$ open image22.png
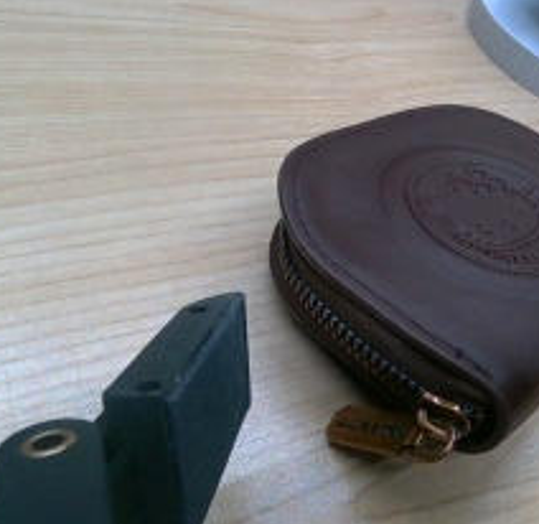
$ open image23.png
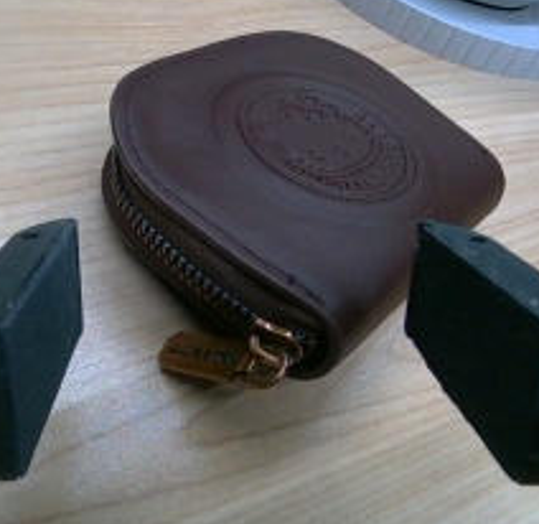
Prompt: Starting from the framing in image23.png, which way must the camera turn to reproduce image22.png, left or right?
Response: Left.

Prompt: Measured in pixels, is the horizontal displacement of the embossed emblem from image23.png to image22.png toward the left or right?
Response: Right.

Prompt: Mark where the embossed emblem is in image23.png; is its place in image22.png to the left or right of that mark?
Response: Right.

